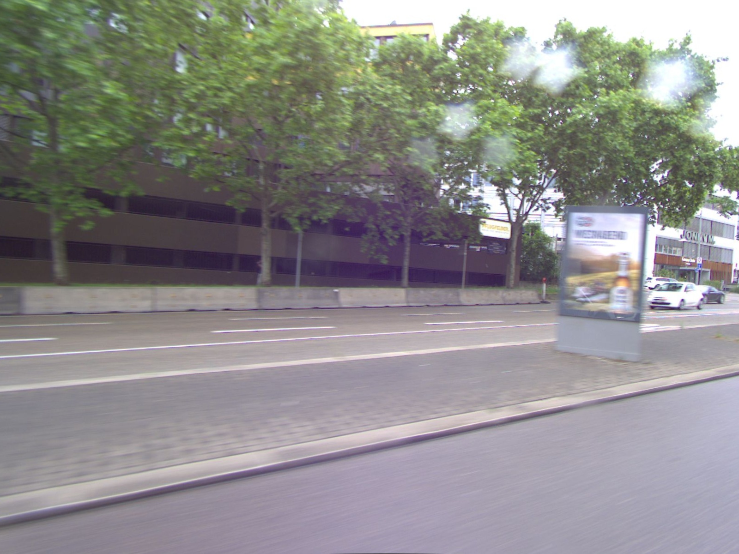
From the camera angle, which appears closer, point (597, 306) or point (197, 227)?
point (597, 306)

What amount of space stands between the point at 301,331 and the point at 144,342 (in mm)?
3117

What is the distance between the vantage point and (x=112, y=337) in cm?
884

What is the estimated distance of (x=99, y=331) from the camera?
961cm

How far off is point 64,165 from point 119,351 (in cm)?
1483

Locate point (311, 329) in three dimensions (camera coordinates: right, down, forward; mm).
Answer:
(-1322, 1168, 10579)

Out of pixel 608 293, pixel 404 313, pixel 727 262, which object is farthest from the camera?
pixel 727 262

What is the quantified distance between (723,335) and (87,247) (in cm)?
4514

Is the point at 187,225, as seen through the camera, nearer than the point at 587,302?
No

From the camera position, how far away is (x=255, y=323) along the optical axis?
11.8m

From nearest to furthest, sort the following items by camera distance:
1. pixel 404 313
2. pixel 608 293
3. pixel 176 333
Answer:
pixel 608 293 → pixel 176 333 → pixel 404 313

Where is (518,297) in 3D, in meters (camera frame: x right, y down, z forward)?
(8.72, 1.16, 26.10)

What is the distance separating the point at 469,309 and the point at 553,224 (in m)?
44.1

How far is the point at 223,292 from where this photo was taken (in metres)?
17.0

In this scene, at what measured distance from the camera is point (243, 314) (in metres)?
14.0

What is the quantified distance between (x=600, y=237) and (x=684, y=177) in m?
28.2

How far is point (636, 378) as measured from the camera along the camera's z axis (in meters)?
6.41

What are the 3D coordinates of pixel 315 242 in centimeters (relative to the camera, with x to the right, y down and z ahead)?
(-340, -208, 2892)

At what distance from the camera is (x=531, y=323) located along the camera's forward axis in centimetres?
1282

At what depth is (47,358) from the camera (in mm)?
6738

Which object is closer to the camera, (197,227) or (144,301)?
(144,301)

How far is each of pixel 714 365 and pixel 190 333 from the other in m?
9.91

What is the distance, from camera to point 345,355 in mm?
6700
